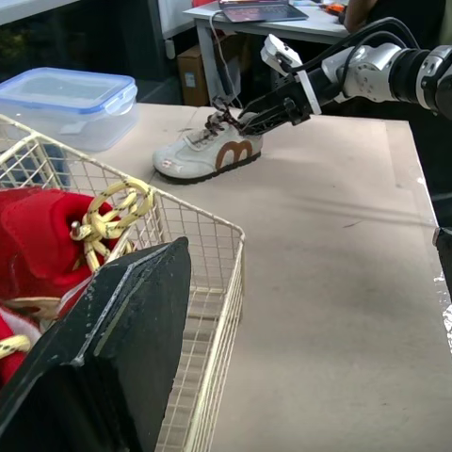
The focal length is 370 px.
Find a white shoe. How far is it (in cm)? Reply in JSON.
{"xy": [211, 151], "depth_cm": 50.1}
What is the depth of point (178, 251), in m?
0.091
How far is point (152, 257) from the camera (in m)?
0.080
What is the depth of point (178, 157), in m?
0.496
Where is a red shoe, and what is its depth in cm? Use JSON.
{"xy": [29, 264], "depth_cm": 17.3}
